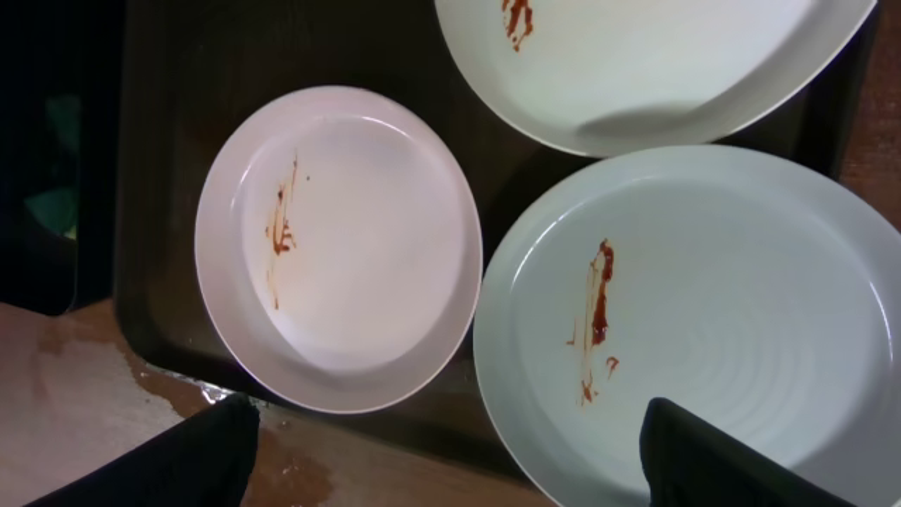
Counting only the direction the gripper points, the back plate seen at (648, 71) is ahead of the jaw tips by 166 millimetres.
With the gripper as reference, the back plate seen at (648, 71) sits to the right.
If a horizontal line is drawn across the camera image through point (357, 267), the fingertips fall below it.
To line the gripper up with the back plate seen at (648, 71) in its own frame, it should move 97 millimetres to the right and 59 millimetres up.
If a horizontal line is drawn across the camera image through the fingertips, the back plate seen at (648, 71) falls above it.
